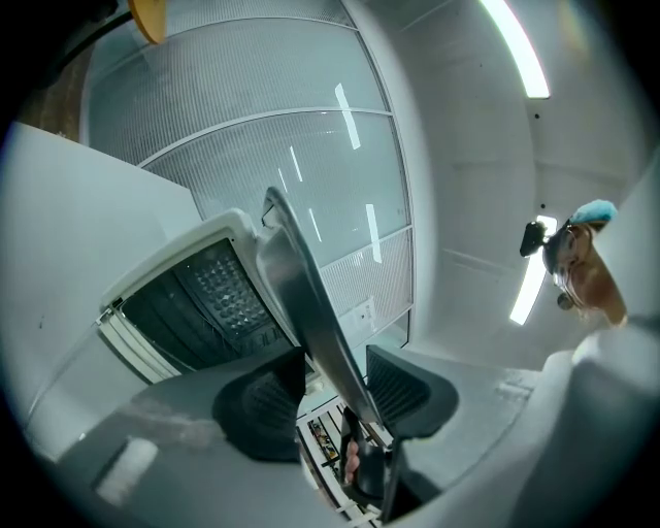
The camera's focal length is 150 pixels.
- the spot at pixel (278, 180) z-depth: 33 inches.
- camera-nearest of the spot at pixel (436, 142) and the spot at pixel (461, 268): The spot at pixel (436, 142).
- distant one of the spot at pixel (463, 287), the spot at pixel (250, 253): The spot at pixel (463, 287).
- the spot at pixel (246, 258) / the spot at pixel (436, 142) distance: 88 inches.
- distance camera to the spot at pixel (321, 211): 40 inches.
